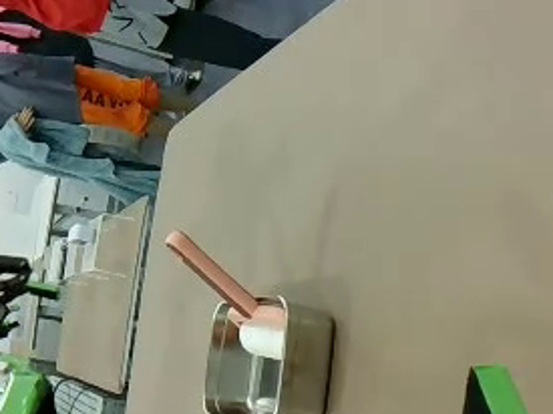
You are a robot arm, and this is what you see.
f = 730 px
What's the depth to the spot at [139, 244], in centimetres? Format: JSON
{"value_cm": 214.5}
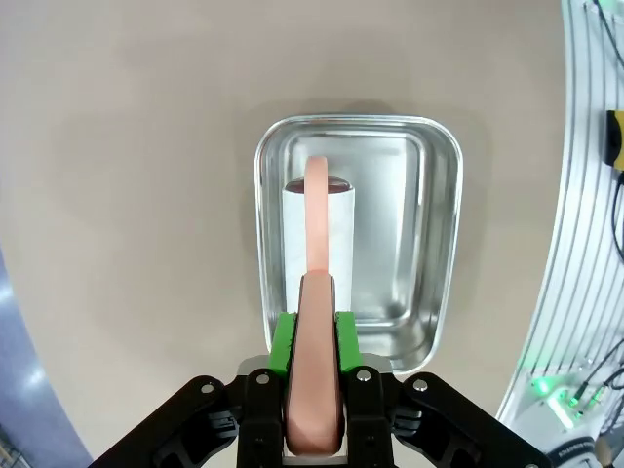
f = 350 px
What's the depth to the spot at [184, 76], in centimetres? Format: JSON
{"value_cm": 24.4}
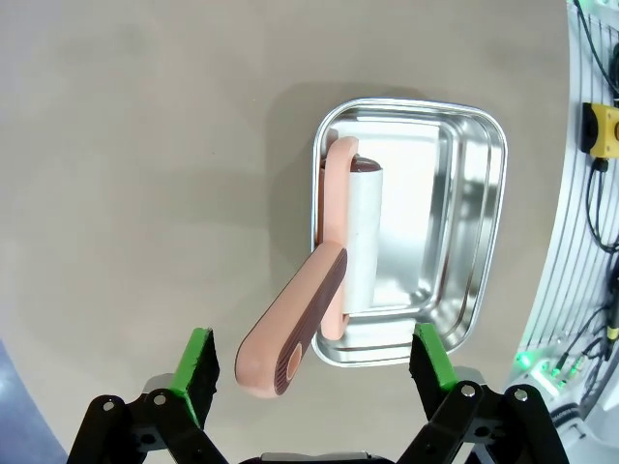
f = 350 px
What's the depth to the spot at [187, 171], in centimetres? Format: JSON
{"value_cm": 24.0}
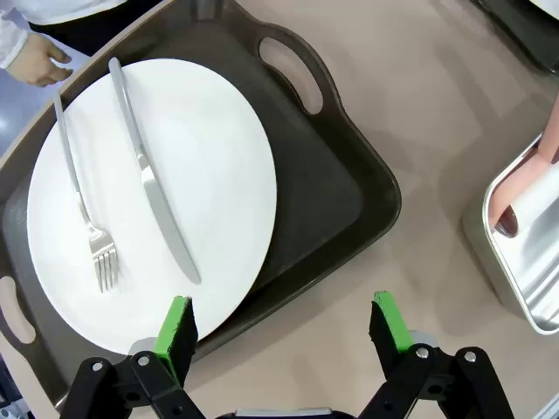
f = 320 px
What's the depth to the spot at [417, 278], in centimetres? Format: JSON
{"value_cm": 22.5}
